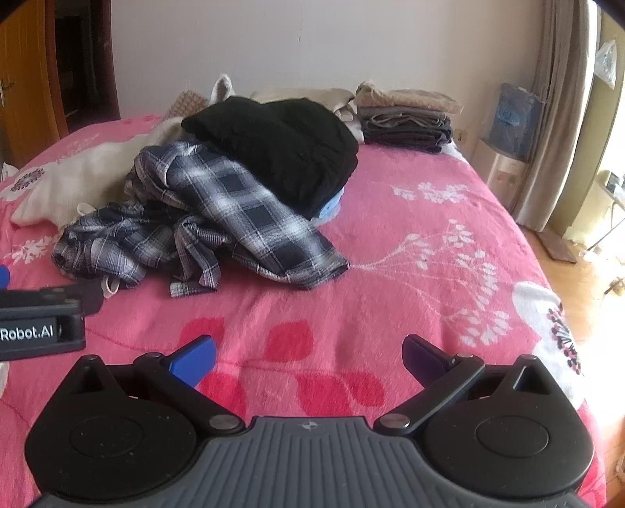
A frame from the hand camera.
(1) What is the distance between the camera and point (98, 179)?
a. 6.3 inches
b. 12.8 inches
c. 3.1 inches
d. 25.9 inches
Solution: b. 12.8 inches
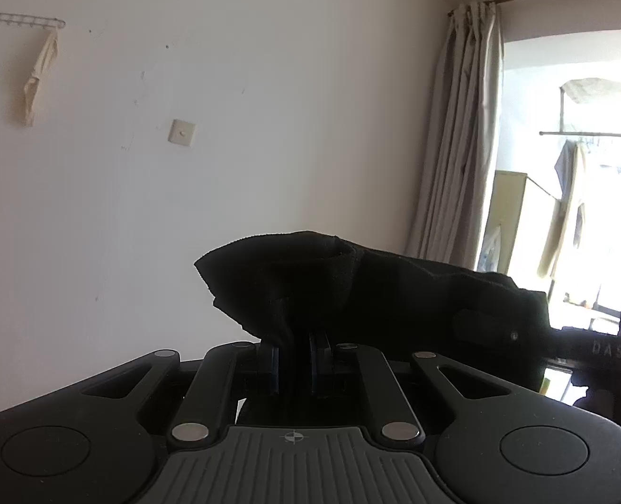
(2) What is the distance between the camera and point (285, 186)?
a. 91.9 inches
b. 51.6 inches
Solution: b. 51.6 inches
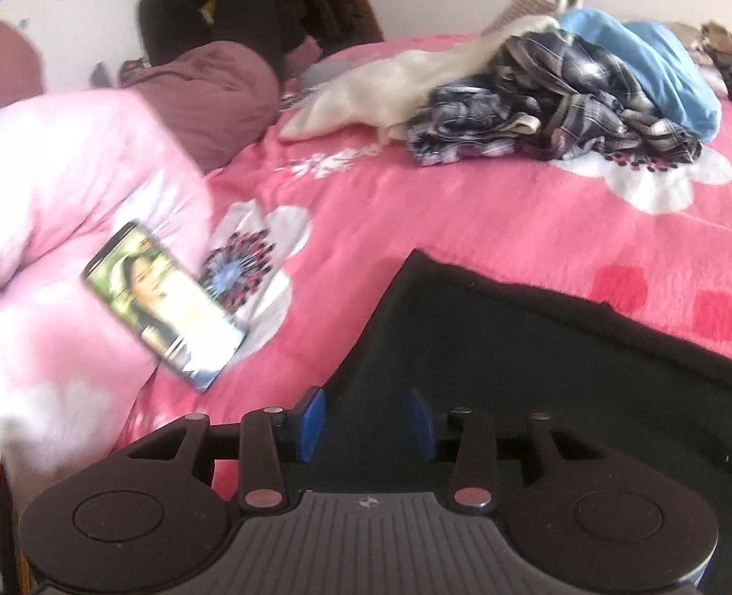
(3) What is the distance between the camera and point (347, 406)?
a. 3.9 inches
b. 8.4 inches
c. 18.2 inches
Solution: b. 8.4 inches
